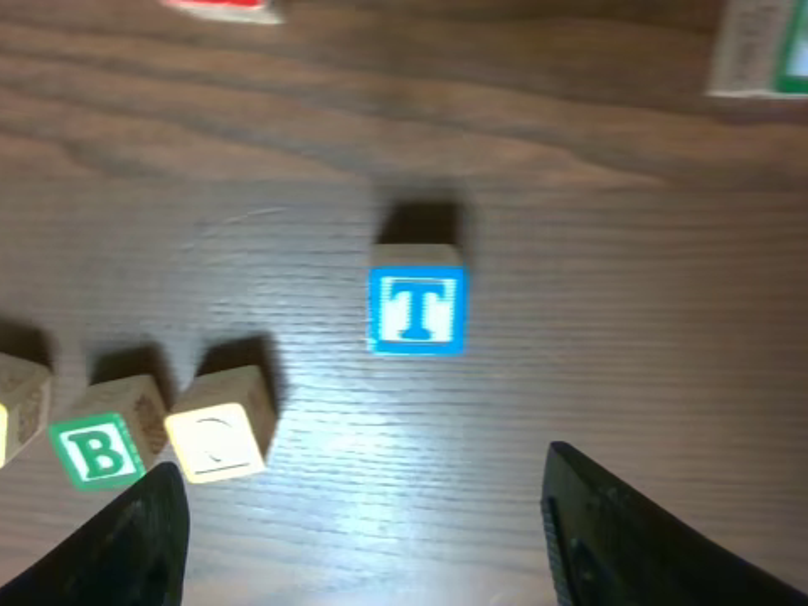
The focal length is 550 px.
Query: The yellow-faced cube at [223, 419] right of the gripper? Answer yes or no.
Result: no
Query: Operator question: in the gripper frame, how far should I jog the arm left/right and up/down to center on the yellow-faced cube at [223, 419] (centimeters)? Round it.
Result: 5 to the left and 5 down
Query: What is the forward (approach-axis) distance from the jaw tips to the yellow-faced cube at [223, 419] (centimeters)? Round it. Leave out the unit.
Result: 9
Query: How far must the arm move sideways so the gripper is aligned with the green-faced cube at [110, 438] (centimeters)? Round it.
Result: 9 to the left
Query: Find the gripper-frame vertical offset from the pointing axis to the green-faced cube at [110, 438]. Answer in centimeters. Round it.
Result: 6 down
